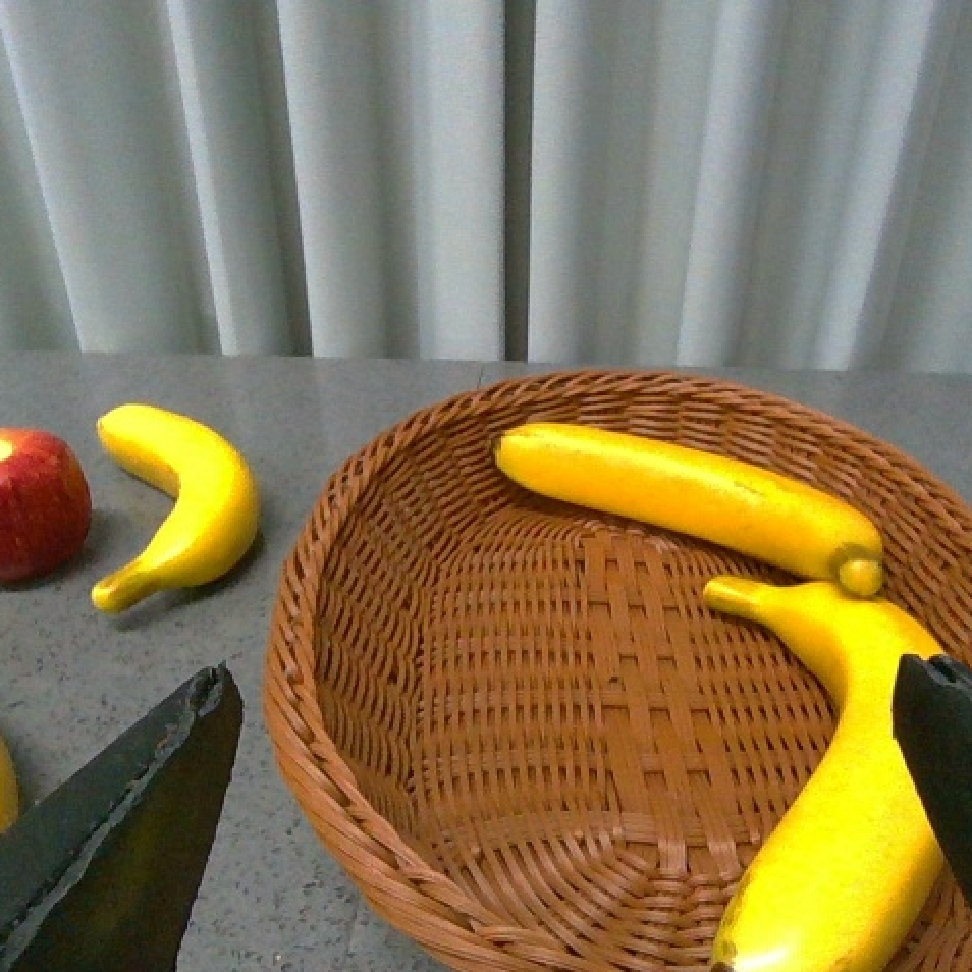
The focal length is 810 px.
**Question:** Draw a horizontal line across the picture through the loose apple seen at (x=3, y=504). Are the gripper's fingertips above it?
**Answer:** no

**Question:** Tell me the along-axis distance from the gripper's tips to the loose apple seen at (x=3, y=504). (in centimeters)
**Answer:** ~23 centimeters

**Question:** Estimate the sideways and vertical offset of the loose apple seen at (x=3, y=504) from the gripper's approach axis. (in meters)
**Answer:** left 0.22 meters, down 0.11 meters

